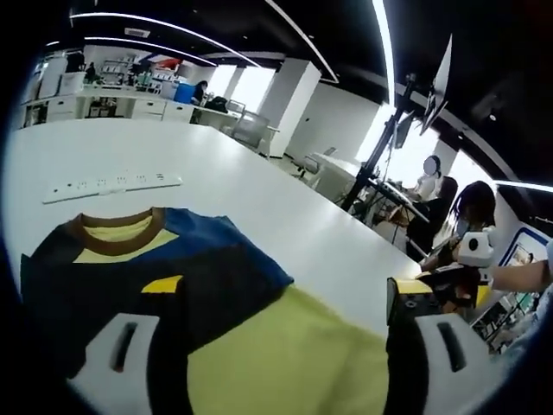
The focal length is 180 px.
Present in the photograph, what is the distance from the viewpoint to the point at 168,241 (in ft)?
0.601

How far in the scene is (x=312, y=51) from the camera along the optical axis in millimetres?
2893

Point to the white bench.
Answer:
[258,199]

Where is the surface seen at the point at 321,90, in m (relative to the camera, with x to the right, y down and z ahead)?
(1.017, -3.121, 4.306)

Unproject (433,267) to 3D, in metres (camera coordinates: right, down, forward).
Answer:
(0.767, 0.336, 0.666)

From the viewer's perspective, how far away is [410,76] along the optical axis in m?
0.562

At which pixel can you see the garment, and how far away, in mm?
[173,295], 77 mm

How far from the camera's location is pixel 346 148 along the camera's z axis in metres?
4.307

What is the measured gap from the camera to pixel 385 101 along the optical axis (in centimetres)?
365.3

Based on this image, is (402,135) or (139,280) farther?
(402,135)

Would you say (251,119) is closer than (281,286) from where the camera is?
No

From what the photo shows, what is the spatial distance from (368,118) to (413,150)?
139.5 cm

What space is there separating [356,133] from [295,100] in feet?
5.631

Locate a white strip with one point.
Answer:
(111, 183)

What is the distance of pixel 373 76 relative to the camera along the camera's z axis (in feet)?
9.460

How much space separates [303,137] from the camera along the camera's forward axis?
4734mm

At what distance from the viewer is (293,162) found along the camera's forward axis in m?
4.635

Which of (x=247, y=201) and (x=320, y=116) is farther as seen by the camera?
(x=320, y=116)

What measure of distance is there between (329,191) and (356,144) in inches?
97.57

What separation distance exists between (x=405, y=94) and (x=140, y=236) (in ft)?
3.317
